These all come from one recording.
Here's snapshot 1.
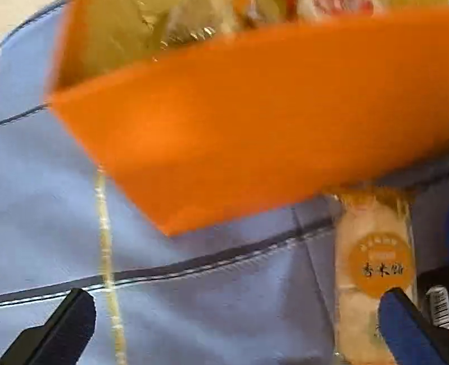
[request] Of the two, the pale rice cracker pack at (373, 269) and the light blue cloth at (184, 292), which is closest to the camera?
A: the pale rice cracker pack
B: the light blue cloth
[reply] A
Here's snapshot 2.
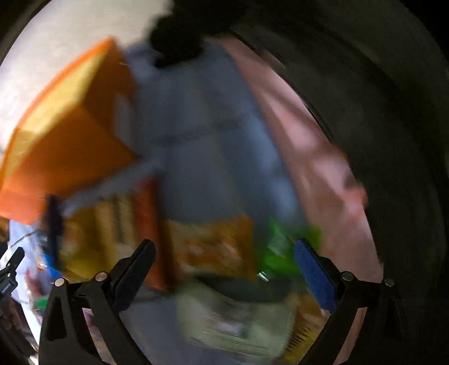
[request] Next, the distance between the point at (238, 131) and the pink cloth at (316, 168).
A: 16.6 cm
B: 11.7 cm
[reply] B
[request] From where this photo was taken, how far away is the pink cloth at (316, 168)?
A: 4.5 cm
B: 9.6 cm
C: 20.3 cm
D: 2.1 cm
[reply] C
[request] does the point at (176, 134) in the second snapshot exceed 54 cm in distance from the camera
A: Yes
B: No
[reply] B
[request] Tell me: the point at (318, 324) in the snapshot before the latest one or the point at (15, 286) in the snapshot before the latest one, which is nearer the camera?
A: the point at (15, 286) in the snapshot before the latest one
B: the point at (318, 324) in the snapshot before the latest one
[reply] B
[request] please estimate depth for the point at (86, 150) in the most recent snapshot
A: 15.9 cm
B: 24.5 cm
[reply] A
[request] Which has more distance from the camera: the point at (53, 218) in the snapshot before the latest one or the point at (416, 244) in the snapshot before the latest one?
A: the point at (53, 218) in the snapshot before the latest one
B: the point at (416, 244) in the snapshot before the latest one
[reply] A
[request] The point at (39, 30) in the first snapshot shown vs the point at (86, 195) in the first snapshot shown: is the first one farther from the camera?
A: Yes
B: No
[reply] A
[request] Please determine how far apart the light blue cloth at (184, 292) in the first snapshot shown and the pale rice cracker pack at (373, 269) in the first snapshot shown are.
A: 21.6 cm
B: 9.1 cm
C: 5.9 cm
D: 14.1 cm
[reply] B
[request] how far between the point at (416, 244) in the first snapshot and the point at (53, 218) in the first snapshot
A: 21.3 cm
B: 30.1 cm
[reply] A
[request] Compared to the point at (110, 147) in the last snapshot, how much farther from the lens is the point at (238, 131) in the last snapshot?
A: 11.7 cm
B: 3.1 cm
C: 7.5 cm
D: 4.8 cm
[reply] D
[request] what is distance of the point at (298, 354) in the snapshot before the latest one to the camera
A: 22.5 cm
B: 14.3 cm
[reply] B
